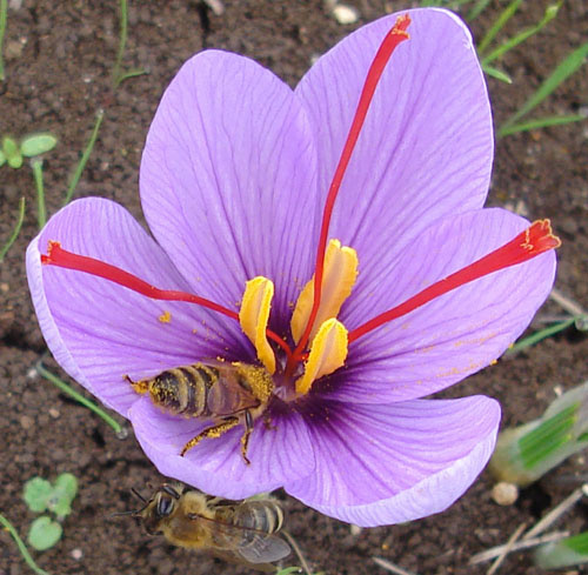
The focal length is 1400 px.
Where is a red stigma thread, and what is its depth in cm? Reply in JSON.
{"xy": [346, 158], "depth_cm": 12.2}
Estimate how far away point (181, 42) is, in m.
0.170
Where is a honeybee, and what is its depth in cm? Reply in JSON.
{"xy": [216, 525], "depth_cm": 12.4}
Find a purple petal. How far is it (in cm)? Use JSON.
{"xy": [232, 180], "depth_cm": 13.0}
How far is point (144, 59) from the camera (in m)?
0.167
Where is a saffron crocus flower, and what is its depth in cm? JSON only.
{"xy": [309, 273], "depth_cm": 13.3}
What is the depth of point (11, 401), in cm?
14.9
